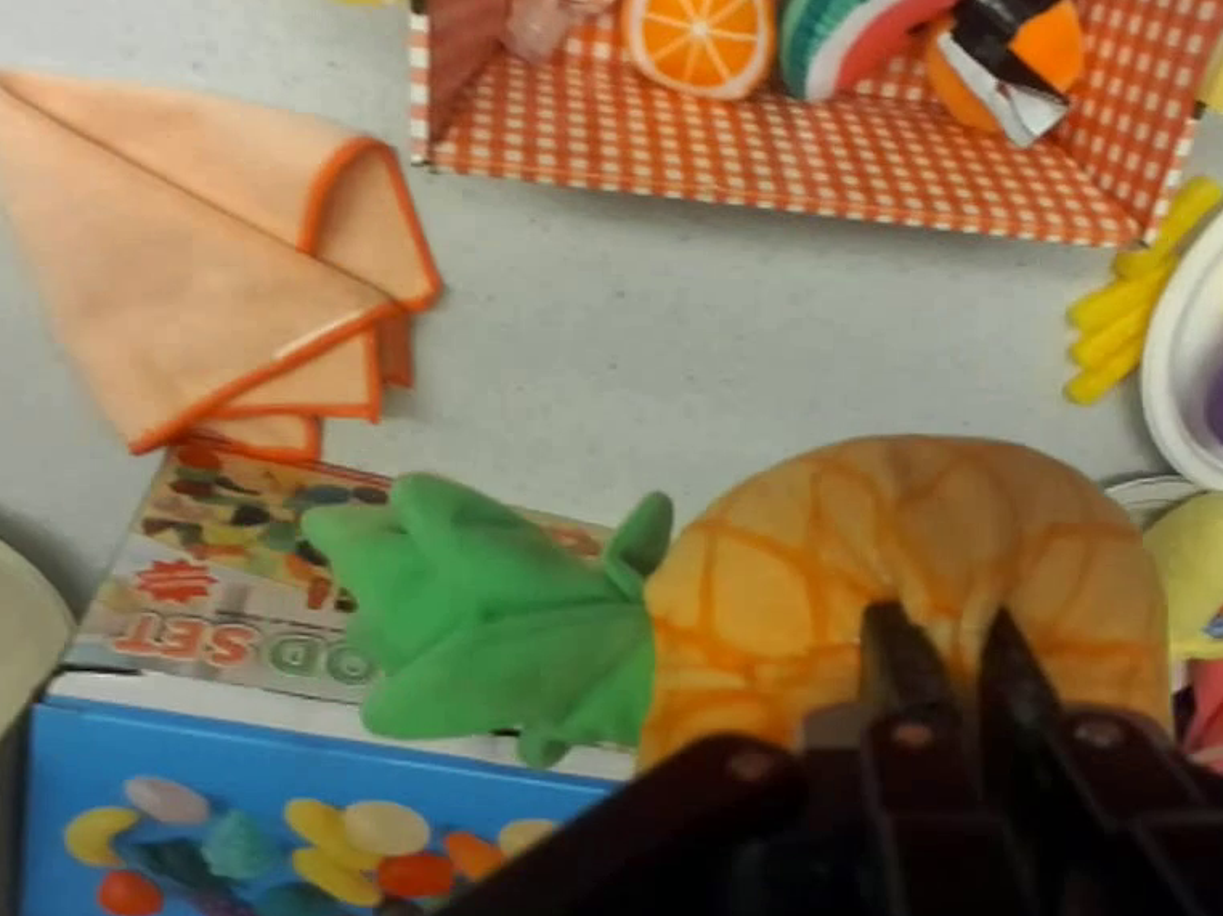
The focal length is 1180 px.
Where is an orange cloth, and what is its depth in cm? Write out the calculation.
Position in the image: (211, 212)
Opposite edges: (168, 442), (207, 96)
Size in pixels = √((207 - 168)² + (442 - 96)²) = 348 px
True size ≈ 13.6 cm
Depth = focal length × true size / size in pixels = 1180 × 13.6 / 348 = 46.1 cm
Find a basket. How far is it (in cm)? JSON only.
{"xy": [567, 124], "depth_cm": 40.2}
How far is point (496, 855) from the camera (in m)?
0.43
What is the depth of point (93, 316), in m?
0.46
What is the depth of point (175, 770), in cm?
38.6
